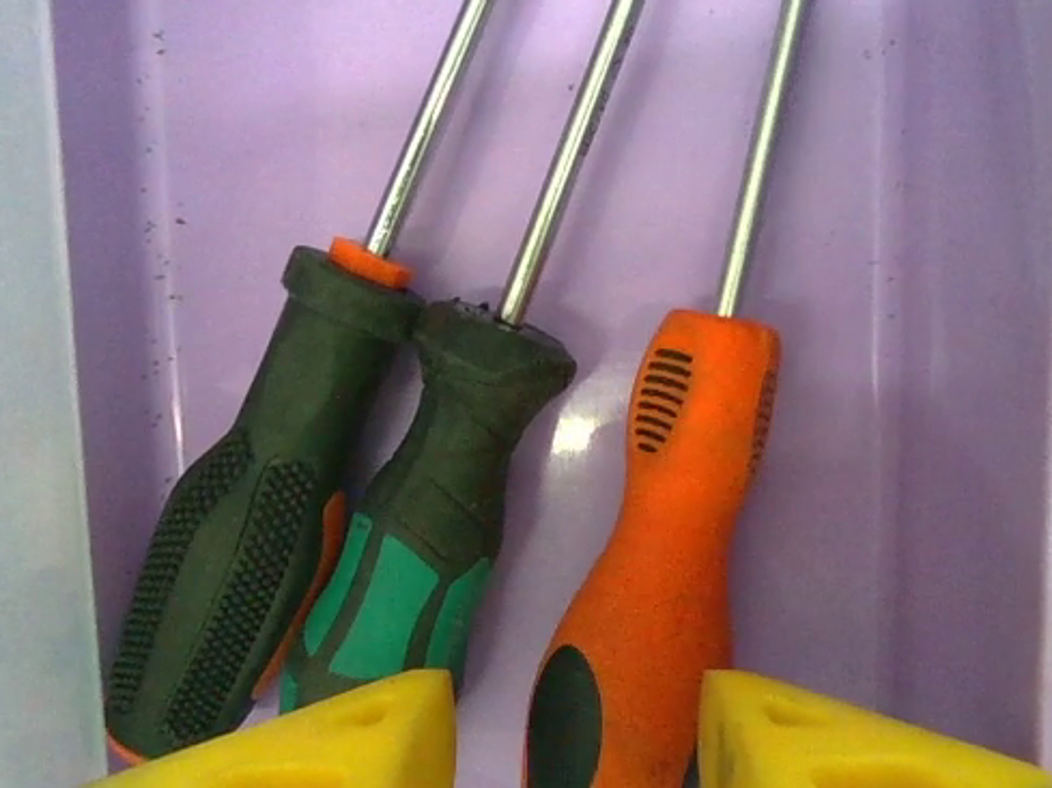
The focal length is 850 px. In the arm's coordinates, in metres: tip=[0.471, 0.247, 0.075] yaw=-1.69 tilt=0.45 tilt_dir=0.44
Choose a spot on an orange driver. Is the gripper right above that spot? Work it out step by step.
Orange driver: at (648, 556)
Spot straight below the gripper: (630, 618)
Offset right in the image ≈ 0.002 m
Offset up in the image ≈ 0.009 m
Image right, in the arm's axes = (cos(yaw), sin(yaw)) = (cos(-1.69), sin(-1.69)) = (-0.119, -0.993)
Image up, in the arm's axes = (-sin(yaw), cos(yaw)) = (0.993, -0.119)
Move = offset right × image right + offset up × image up = 0.002 × (-0.119, -0.993) + 0.009 × (0.993, -0.119) = (0.009, -0.003) m
New position = tip + move = (0.471, 0.247) + (0.009, -0.003) = (0.480, 0.244) m
Length of the move = √(0.009² + (-0.003)²) = 0.009 m
Lined up (within 0.02 m)? 0.009 < 0.02, so yes
